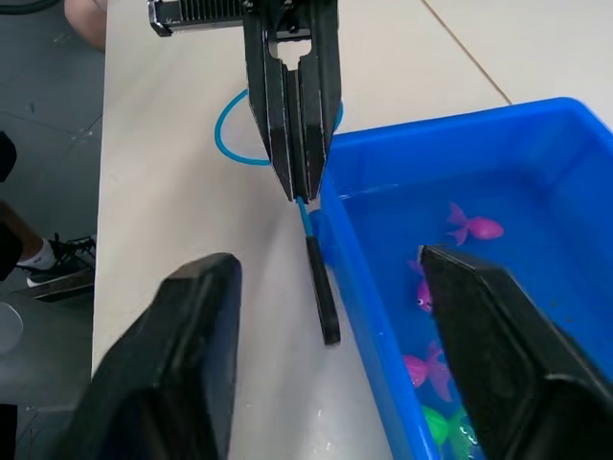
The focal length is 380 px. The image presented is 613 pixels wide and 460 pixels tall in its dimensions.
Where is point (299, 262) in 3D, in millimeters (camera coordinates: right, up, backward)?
(-5, -23, -251)

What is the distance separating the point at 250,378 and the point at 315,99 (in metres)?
0.16

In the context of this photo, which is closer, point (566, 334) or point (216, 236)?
point (566, 334)

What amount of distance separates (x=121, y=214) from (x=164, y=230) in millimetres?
38

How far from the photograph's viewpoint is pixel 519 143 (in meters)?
0.26

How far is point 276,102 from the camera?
0.415 feet

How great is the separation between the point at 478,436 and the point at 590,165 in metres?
0.24

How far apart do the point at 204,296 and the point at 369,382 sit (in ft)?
0.56

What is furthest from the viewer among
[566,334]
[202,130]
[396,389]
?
[202,130]

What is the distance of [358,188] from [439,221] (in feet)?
0.20

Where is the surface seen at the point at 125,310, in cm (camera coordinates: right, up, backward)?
(-11.5, -5.3, -23.7)

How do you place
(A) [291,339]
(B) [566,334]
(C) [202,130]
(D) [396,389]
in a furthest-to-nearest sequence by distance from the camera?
(C) [202,130] → (A) [291,339] → (D) [396,389] → (B) [566,334]

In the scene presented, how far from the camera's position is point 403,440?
0.15m

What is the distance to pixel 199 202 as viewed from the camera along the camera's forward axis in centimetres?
28.1

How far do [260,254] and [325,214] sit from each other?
6.9 centimetres

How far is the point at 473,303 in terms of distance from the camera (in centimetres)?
7.0

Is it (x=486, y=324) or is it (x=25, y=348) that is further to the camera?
(x=25, y=348)

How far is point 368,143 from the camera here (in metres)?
0.23

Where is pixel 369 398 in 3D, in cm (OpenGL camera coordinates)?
(3.6, -9.7, -21.2)

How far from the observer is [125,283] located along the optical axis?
9.75 inches

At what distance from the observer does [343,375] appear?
218 mm

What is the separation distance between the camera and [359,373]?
0.715 ft

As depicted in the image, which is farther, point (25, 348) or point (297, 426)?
point (25, 348)
